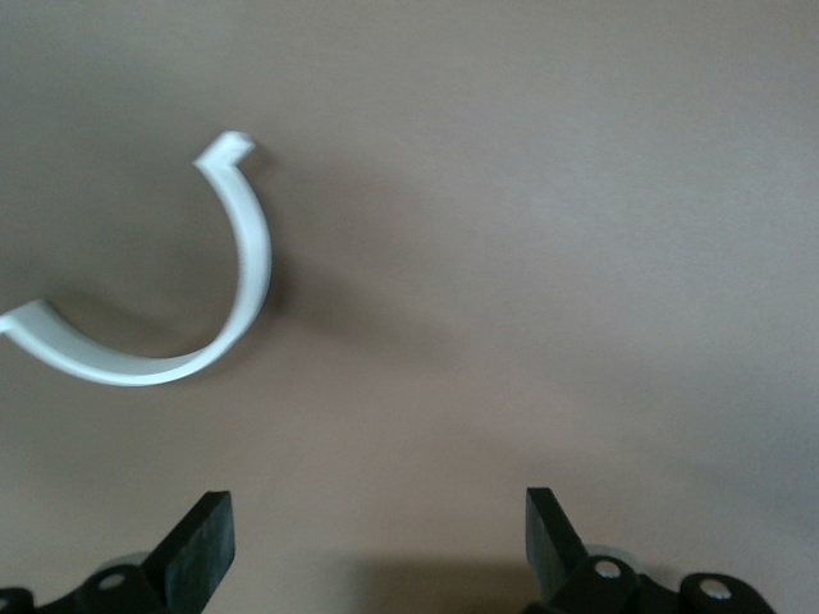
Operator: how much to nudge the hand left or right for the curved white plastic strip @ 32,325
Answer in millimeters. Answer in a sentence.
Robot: The left/right gap between the gripper fingers and the curved white plastic strip @ 32,325 measures 221mm left.
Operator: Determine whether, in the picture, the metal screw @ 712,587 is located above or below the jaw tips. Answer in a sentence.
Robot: In the picture, the metal screw @ 712,587 is below the jaw tips.
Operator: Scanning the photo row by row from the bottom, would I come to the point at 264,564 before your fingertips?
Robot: Yes.
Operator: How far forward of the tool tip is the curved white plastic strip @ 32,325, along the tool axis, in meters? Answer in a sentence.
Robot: Ignoring sideways offset, the curved white plastic strip @ 32,325 is ahead of the fingertips along the gripper's pointing direction by 0.138m.
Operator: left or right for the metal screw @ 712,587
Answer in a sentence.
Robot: Aligning the TCP with the metal screw @ 712,587 requires a shift to the right.
